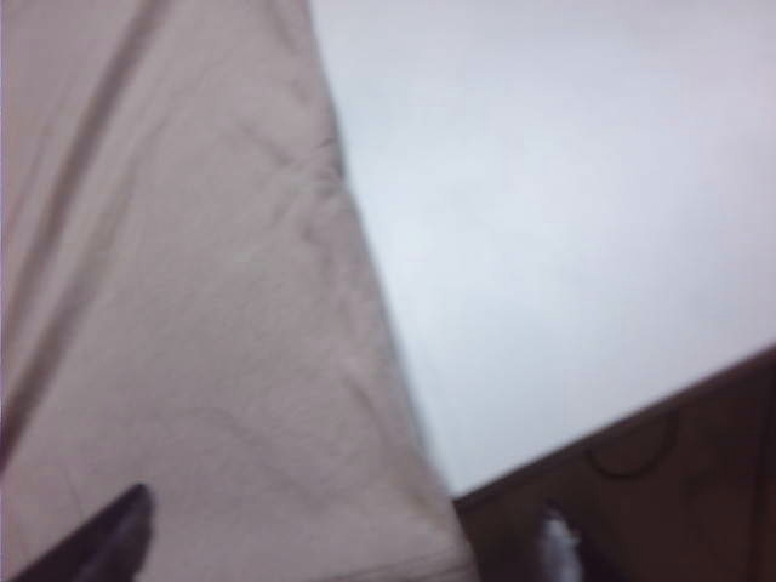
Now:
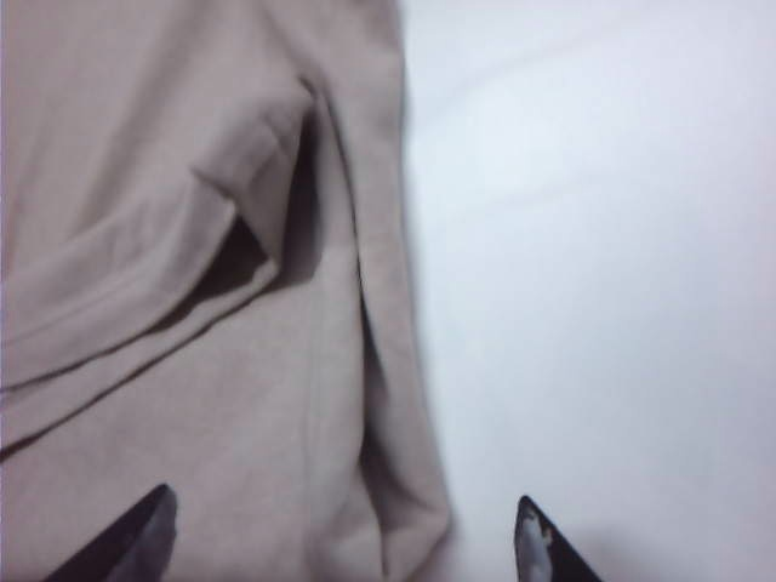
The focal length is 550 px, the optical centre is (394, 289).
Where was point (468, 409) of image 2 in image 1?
[340, 50]
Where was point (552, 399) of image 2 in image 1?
[377, 21]
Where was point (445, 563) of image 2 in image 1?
[337, 122]
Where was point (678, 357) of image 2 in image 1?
out of view
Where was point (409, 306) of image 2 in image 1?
[305, 22]
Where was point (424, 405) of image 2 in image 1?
[318, 63]
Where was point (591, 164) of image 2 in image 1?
out of view
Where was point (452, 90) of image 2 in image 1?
out of view
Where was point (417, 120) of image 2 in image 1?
out of view
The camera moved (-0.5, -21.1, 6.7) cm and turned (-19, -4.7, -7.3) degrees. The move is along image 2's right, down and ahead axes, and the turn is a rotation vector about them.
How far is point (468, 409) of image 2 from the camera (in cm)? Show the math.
In image 1: (340, 50)
Lens distortion: small
With the camera's turn undone = (340, 50) rotated by (19, 4.7, 7.3) degrees = (430, -217)
Parallax in y = -217 - 409 = -626 px
Pixels from centre = -217 - 289 = -506 px
Depth = (focal length * move down - pixels from centre * move ahead) / parallax = (550 * (-21.1) - (-506) * 6.7) / (-626) = (-11605 - (-3390.2)) / (-626) = -8214.8 / (-626) = 13.1 cm
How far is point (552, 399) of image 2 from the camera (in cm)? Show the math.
In image 1: (377, 21)
Lens distortion: small
With the camera's turn undone = (377, 21) rotated by (19, 4.7, 7.3) degrees = (482, -259)
Parallax in y = -259 - 399 = -658 px
Pixels from centre = -259 - 289 = -548 px
Depth = (focal length * move down - pixels from centre * move ahead) / parallax = (550 * (-21.1) - (-548) * 6.7) / (-658) = (-11605 - (-3671.6)) / (-658) = -7933.4 / (-658) = 12.1 cm
